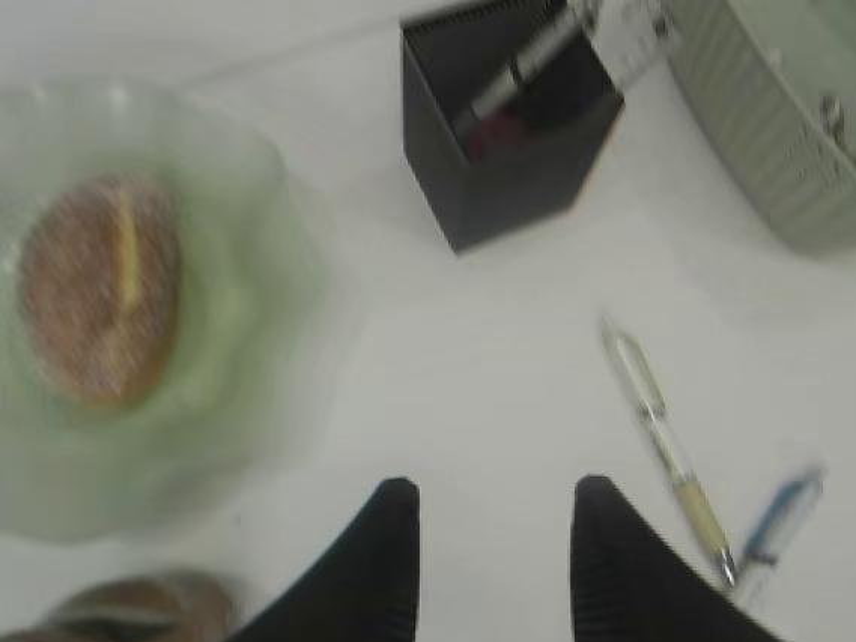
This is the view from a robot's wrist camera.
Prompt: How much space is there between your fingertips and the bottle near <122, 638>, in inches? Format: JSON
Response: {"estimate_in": 6.8}

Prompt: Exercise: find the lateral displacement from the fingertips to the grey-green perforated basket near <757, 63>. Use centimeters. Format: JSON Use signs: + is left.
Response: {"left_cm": -12.0}

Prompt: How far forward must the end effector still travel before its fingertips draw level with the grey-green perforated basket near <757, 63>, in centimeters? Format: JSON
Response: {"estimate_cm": 25.8}

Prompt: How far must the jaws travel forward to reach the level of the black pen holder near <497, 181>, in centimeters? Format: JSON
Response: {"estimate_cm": 21.6}

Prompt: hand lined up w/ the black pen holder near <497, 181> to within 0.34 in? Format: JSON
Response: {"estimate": false}

